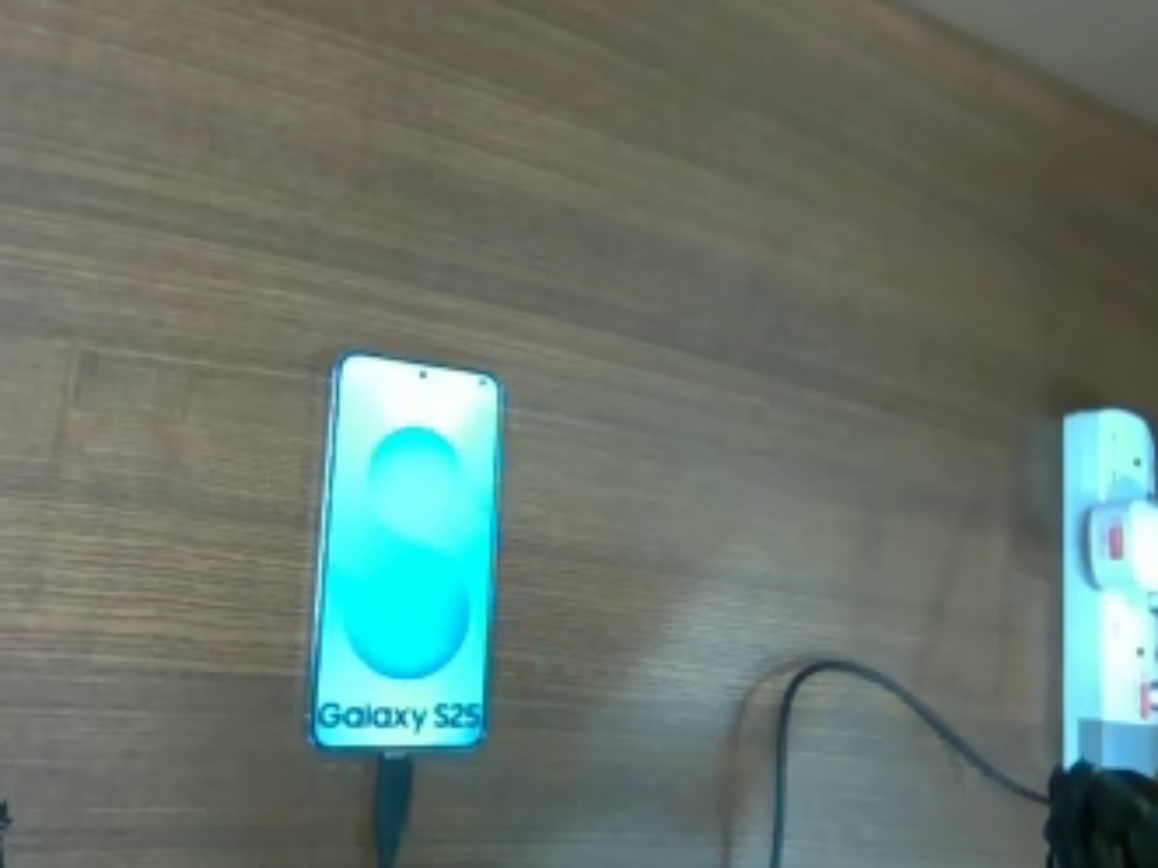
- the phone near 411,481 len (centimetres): 15
